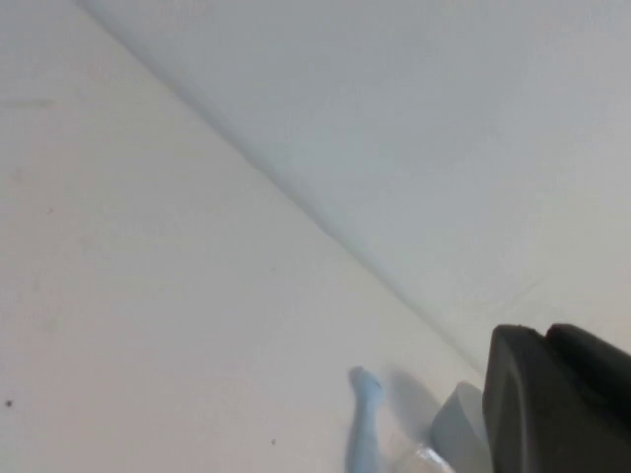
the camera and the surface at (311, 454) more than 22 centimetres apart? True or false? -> true
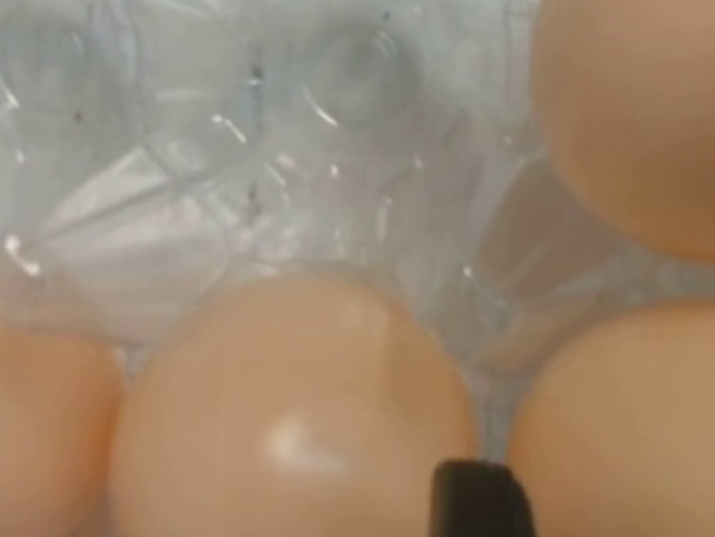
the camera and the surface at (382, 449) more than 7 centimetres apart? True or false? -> true
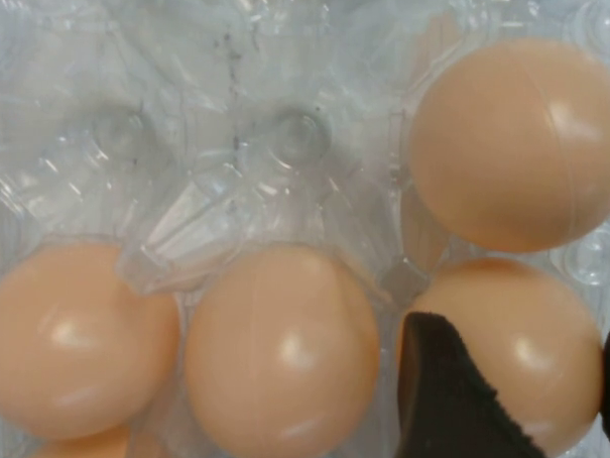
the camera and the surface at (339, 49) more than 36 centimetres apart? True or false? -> false
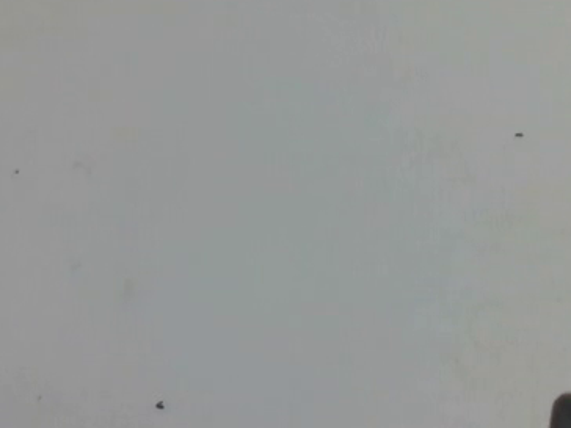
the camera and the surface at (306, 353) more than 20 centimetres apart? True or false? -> true
